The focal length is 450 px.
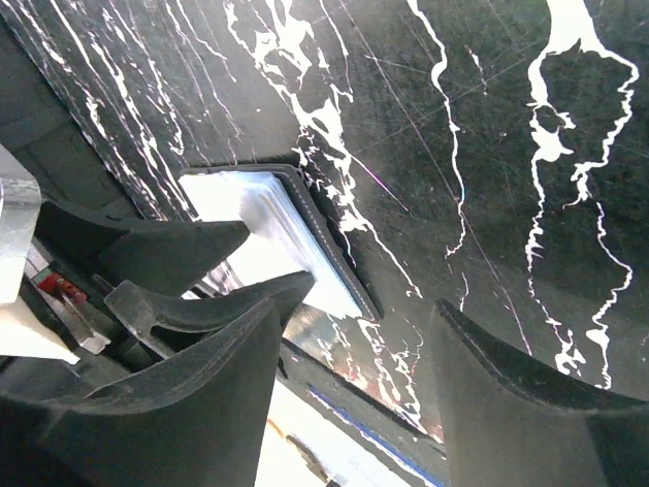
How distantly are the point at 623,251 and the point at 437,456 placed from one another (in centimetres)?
26.9

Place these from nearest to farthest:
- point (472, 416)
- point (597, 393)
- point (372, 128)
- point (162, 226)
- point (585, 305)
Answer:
point (597, 393) → point (472, 416) → point (585, 305) → point (372, 128) → point (162, 226)

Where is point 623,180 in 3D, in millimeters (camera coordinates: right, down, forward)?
(72, -15, 102)

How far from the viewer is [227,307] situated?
201 mm

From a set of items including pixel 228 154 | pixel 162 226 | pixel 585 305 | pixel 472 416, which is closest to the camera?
pixel 472 416

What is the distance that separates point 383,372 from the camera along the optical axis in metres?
0.300

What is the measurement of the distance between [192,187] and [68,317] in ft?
0.567

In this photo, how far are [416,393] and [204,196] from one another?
19.2cm

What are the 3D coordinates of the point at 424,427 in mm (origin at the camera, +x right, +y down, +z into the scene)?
(71, 130, 309)

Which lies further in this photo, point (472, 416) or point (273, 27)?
point (273, 27)

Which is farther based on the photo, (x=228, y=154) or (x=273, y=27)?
(x=228, y=154)

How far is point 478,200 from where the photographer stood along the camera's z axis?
141 millimetres

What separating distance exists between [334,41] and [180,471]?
12.9cm

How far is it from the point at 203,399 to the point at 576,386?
0.065 m

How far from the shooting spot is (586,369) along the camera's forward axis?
15.1cm

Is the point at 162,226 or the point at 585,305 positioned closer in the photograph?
the point at 585,305

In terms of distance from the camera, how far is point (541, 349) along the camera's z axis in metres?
0.163

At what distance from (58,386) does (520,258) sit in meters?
0.175

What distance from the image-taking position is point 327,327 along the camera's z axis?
1.072ft

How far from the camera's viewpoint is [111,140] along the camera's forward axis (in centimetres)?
45.5

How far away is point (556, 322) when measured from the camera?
14.8 centimetres

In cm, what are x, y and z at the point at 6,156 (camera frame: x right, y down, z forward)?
(-9.2, -2.5, 13.6)

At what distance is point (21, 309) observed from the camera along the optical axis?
14.9cm
